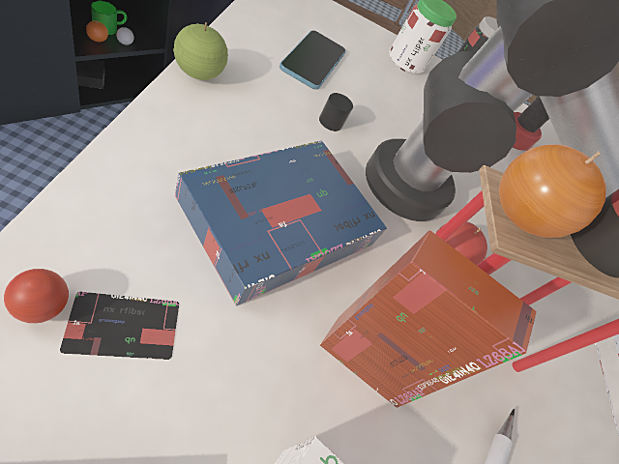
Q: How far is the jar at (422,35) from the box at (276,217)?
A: My estimate is 487 mm.
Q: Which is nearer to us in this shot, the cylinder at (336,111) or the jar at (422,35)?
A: The cylinder is nearer.
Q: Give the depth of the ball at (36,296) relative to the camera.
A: It's about 310 mm away.
